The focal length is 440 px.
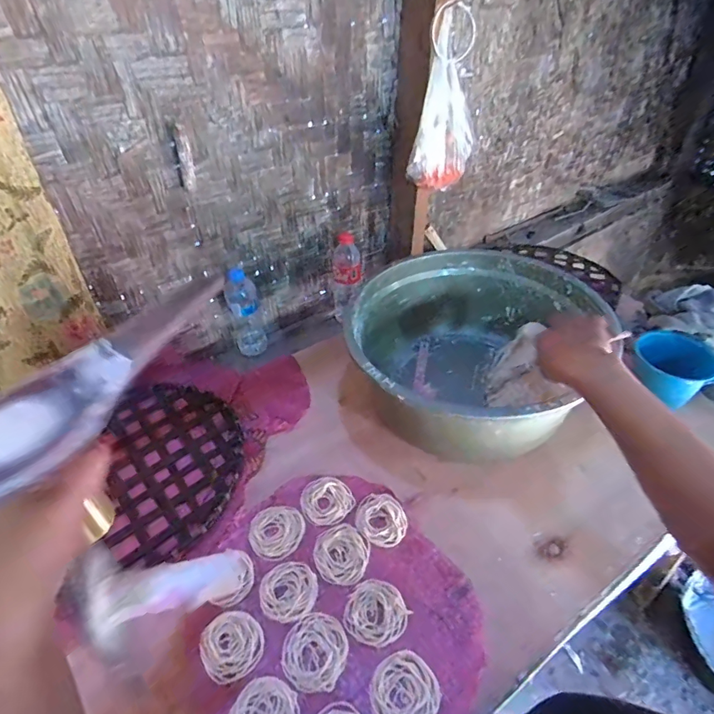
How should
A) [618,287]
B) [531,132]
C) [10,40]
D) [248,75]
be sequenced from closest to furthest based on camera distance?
[10,40], [248,75], [618,287], [531,132]

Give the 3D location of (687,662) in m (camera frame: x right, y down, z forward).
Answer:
(0.957, 0.886, 1.287)

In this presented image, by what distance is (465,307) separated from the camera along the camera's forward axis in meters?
0.915

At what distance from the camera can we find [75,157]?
0.712m

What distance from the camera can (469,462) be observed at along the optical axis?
701 millimetres

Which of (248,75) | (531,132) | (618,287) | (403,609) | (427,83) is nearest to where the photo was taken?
(403,609)

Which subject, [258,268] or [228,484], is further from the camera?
[258,268]

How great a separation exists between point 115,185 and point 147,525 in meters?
0.563

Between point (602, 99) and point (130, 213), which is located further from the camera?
point (602, 99)

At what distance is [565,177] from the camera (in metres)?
1.473

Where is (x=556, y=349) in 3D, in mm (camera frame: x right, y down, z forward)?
(222, -8, 495)

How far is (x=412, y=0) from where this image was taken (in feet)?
2.792

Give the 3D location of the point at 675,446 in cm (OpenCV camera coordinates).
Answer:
(30.5, 8.6, 42.6)

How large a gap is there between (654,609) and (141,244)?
1.745 meters

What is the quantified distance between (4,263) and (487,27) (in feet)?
3.566

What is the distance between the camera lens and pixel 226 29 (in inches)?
28.69

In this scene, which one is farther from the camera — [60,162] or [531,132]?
[531,132]

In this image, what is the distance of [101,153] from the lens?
2.383ft

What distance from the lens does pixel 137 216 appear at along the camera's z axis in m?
0.814

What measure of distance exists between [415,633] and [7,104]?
890 millimetres

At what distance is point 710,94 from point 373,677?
2.010m

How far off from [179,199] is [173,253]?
10.9cm

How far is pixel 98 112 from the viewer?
694 mm
